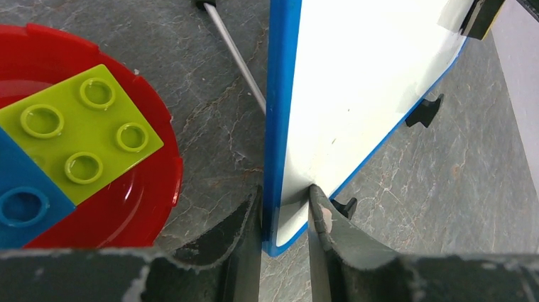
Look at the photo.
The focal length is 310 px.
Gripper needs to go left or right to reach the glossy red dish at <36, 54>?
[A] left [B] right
A
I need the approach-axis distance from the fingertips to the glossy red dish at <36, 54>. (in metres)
0.014 m
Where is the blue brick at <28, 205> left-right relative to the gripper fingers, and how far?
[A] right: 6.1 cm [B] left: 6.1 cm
B
